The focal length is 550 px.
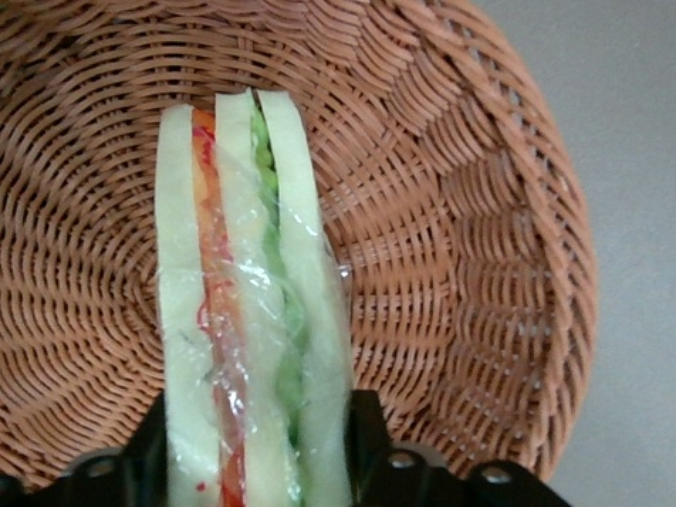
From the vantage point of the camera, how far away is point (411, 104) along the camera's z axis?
194 millimetres

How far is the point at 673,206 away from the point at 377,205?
12.8 cm

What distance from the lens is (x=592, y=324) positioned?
183mm

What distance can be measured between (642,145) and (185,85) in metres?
0.184

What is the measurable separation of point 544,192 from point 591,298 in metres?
0.040

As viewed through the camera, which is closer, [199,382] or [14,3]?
[199,382]

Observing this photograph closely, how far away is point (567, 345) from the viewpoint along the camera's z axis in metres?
0.183

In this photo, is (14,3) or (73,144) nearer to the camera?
(14,3)

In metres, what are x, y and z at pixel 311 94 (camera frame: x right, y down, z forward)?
(-0.010, -0.060, 0.205)

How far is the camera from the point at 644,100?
21.8 cm

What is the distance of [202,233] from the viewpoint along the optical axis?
153 mm

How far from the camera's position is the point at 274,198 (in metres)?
0.161

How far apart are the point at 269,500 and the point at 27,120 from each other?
0.171 m

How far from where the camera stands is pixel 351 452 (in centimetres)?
14.4

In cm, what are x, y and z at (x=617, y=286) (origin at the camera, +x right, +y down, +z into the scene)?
(12.2, 1.4, 23.9)

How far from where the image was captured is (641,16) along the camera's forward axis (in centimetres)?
21.0

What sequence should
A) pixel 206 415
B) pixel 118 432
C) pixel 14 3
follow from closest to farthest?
1. pixel 206 415
2. pixel 14 3
3. pixel 118 432

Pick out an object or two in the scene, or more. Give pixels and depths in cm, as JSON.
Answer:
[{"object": "basket", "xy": [483, 243], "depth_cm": 20.5}]
